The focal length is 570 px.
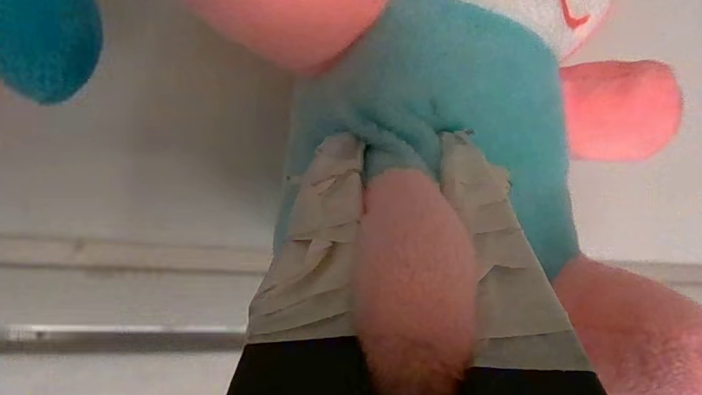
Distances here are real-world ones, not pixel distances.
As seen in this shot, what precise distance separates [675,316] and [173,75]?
0.163m

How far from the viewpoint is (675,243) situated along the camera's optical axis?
0.271 metres

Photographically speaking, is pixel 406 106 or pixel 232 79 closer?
pixel 406 106

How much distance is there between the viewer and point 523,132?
13.6 centimetres

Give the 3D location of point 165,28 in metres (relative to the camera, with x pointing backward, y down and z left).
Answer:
(-0.190, -0.059, 0.064)

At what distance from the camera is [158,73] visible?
0.621 feet

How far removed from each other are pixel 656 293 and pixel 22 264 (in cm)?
18.2

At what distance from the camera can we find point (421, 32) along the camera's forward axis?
12.8 cm

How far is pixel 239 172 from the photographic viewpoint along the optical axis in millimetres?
200

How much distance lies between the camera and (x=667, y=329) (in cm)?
11.7

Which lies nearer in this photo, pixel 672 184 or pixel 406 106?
pixel 406 106

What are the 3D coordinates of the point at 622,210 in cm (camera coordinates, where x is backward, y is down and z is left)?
(-25.7, 0.5, -12.3)

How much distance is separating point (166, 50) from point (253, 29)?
7.8 cm

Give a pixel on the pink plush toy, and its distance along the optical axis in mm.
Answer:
(449, 74), 127 mm

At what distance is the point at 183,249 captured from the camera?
19.5 cm

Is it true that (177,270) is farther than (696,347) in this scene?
Yes

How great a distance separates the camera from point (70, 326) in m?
0.185

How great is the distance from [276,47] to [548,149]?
0.071 m
